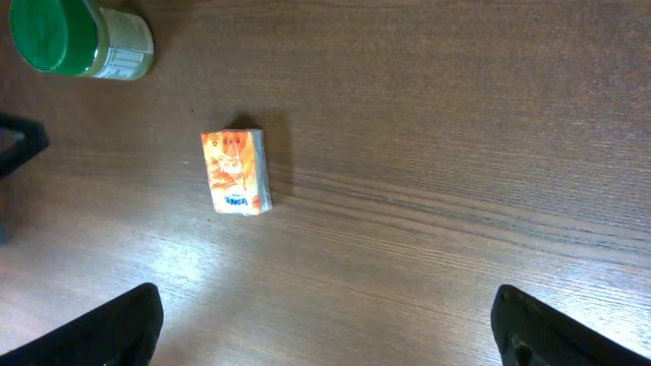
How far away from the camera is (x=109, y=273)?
419 millimetres

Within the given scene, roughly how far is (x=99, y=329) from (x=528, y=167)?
10.11 inches

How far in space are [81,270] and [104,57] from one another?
308mm

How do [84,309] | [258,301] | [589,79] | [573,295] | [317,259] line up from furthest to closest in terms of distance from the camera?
[84,309] > [258,301] > [317,259] > [573,295] > [589,79]

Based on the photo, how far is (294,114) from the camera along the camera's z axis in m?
0.287

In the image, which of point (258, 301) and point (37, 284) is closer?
point (258, 301)

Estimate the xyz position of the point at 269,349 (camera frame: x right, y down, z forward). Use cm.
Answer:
(-5.7, 17.8, 35.1)

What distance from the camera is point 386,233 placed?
28.0 cm

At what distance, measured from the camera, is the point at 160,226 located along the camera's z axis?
0.371 meters

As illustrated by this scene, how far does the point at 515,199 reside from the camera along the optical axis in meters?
0.240

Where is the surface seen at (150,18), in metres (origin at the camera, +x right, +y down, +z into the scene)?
(-0.169, -0.160, 0.321)

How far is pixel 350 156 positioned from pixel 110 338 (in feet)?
0.730

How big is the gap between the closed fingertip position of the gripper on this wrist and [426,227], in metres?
0.191

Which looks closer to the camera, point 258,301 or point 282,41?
point 282,41

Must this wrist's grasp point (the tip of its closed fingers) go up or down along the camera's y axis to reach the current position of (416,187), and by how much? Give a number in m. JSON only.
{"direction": "up", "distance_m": 0.031}

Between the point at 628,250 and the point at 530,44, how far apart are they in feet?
0.508

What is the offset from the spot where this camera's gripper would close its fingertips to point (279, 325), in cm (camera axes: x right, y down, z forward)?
(-4.5, 11.3, 24.4)

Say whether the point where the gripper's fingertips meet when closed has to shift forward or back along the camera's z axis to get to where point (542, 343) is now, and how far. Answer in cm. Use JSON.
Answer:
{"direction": "back", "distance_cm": 2.2}

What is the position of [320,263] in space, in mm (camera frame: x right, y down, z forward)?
(-2, 76, 307)

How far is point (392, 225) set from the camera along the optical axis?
0.276 m

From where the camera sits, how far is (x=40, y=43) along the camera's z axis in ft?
0.853

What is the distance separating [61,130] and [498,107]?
0.471 m

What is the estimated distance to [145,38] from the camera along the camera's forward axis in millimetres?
311

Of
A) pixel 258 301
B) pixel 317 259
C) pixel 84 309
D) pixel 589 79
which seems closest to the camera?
pixel 589 79

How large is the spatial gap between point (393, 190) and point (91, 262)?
406 mm

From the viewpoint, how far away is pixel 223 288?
356 mm

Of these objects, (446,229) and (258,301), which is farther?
(258,301)
